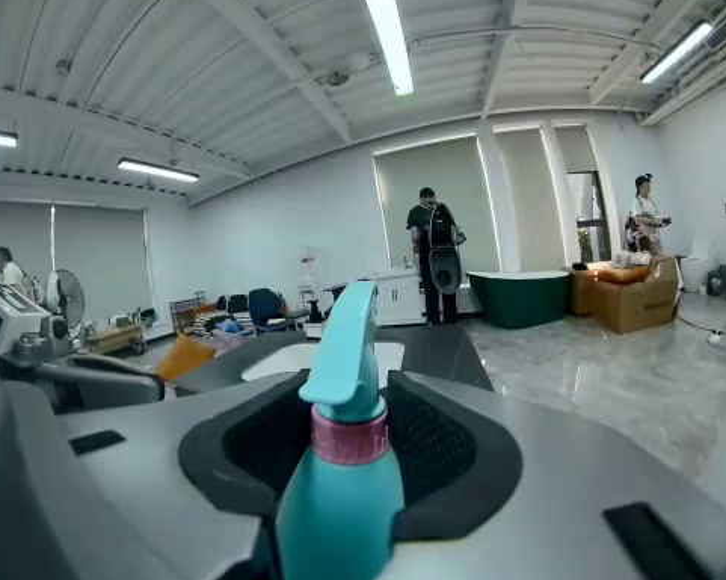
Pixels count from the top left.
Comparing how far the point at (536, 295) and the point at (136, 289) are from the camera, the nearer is the point at (536, 295).
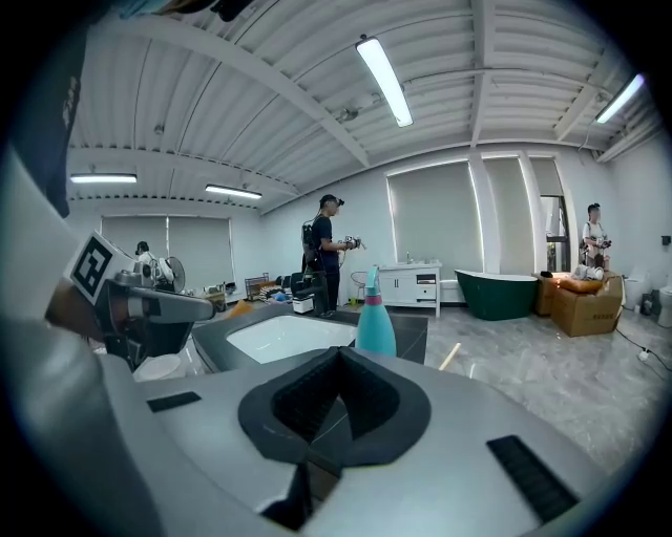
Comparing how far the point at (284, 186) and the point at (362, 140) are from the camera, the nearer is the point at (362, 140).
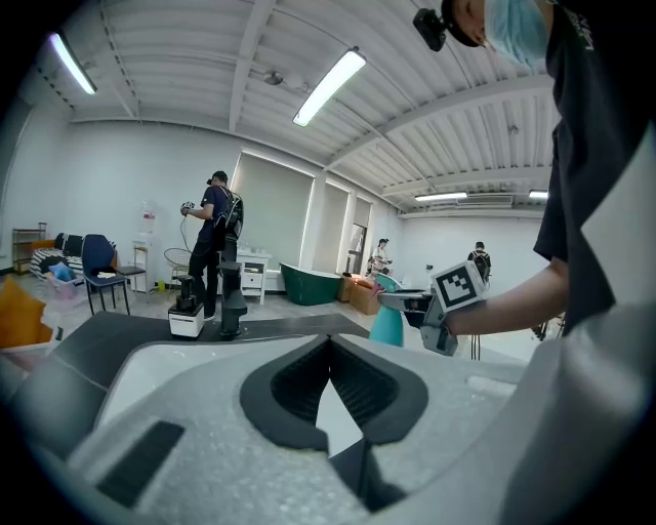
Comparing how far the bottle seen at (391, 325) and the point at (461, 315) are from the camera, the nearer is the point at (461, 315).
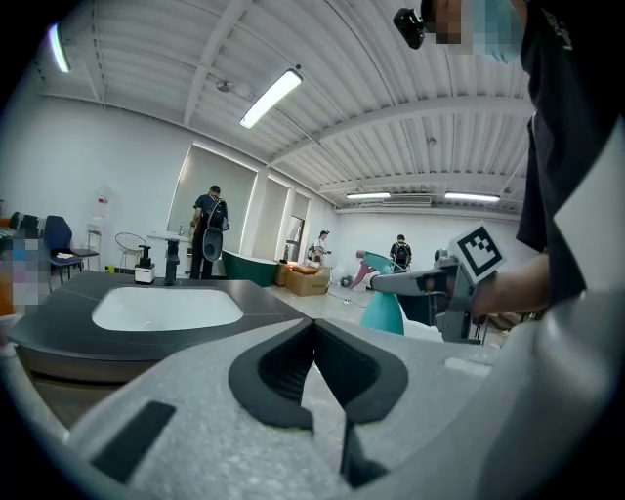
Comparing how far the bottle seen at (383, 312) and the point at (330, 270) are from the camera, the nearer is the bottle seen at (383, 312).
